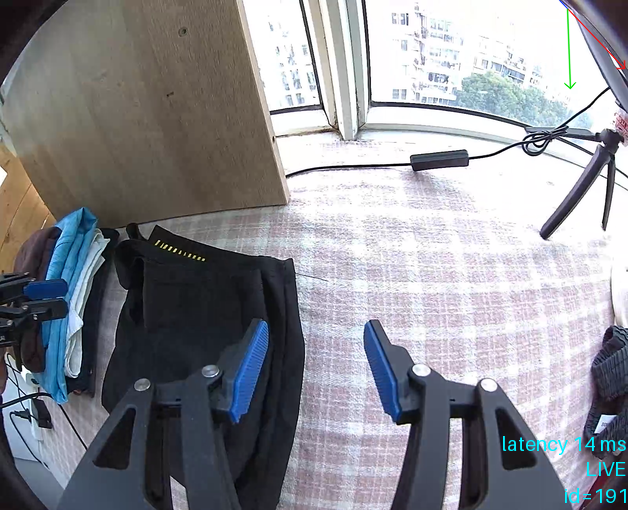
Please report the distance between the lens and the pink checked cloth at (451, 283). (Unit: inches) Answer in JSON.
{"estimate_in": 7.5}

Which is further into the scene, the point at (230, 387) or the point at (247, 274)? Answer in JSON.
{"estimate": "point at (247, 274)"}

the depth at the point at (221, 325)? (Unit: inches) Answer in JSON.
{"estimate_in": 7.7}

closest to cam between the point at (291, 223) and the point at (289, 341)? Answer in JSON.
{"estimate": "point at (289, 341)"}

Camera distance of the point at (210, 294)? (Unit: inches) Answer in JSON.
{"estimate_in": 8.1}

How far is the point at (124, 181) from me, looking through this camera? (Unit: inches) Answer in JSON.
{"estimate_in": 8.3}

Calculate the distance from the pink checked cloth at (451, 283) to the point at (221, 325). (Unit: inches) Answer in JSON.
{"estimate_in": 8.2}

